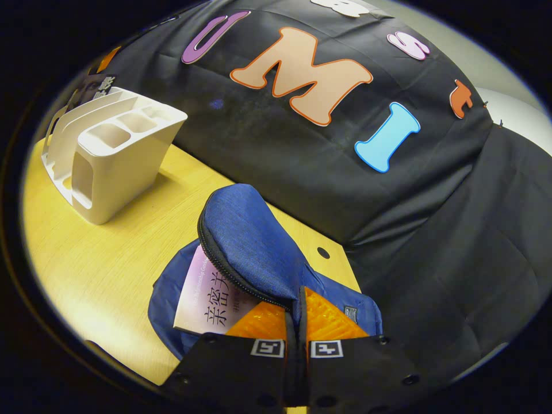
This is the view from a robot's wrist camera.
Looking at this photo, what's the depth of point (418,267)? (Unit: metres) No need to be exact.

0.57 m

Checking: how far is point (204,240) from my camera right now? (Unit: metres) No need to be exact.

0.11 m

how much further is point (360,214) than point (372,114) from the cam
(Unit: metres) No need to be exact.

0.18 m

Camera-to-point (423,184) range? (Unit: metres) No need to be exact.

0.56 m

Could you estimate how far point (338,273) is from the camera? (Unit: metres) No need to be exact.

0.49 m

the camera and point (410,294) more than 0.37 m apart? Return a boolean.

True

